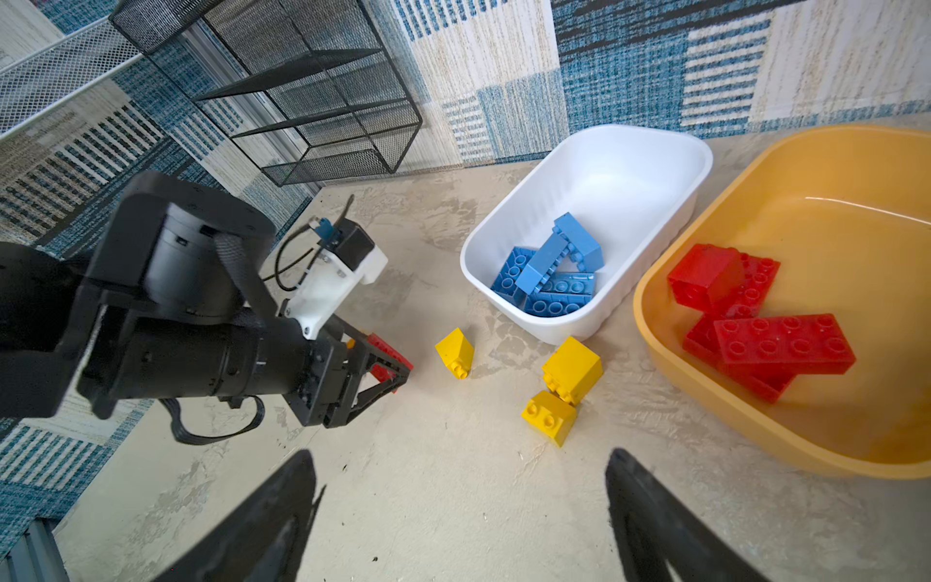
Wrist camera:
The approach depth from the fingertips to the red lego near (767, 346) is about 11.3 centimetres.
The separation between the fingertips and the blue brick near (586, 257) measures 28.3 centimetres.
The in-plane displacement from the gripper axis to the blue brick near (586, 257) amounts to 13.2 centimetres to the right and 3.7 centimetres down.
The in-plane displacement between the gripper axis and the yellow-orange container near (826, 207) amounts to 32.9 centimetres to the right and 1.7 centimetres up.
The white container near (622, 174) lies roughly 40.5 centimetres from the fingertips.
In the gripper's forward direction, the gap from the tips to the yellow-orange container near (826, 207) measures 22.4 centimetres.
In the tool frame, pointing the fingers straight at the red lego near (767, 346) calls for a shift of 20.6 centimetres to the right and 4.3 centimetres down.
